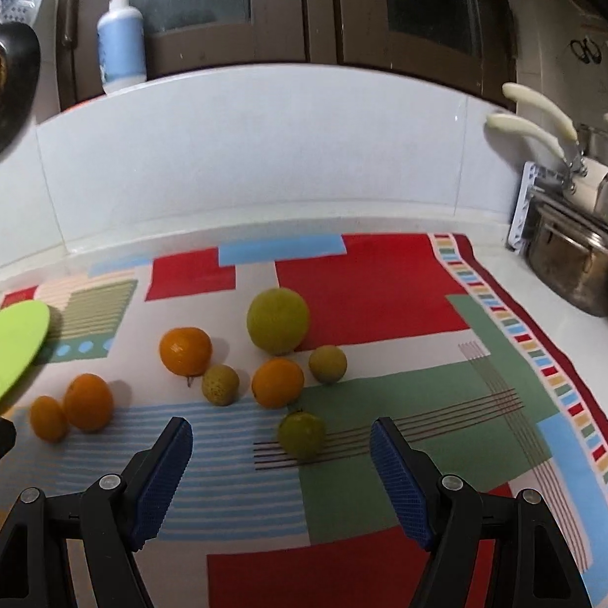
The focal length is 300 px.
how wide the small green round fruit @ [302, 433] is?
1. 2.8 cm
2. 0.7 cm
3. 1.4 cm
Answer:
1
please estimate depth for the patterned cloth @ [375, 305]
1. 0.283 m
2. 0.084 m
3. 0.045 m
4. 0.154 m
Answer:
1
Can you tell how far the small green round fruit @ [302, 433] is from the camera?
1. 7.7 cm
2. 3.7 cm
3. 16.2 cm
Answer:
3
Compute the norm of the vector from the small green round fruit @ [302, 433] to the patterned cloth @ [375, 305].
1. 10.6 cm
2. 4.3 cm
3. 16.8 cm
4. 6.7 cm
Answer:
3
